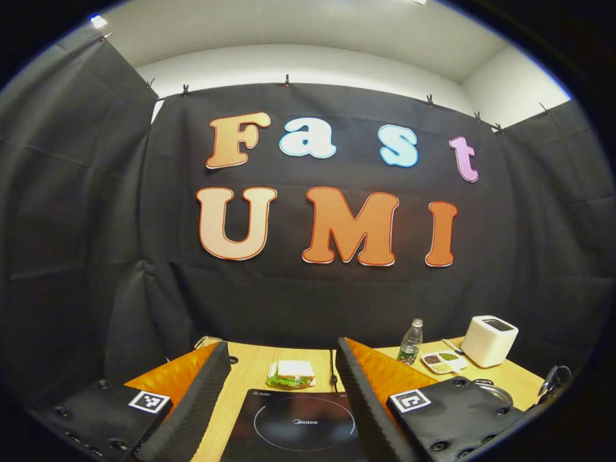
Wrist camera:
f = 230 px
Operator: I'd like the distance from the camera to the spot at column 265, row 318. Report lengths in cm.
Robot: The depth is 77.3 cm.
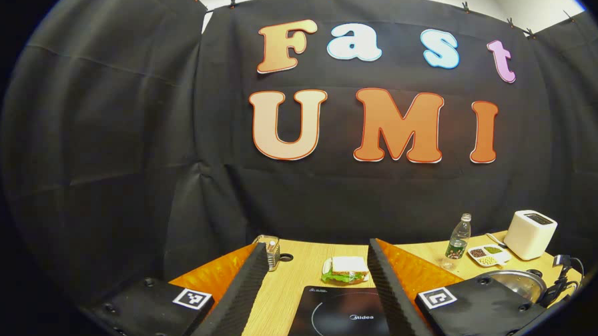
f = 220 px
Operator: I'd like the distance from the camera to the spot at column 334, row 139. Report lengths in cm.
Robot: The depth is 73.7 cm.
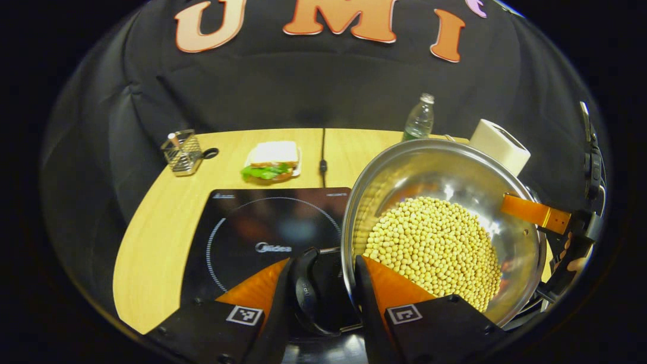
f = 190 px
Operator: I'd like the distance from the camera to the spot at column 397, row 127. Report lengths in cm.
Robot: The depth is 59.4 cm.
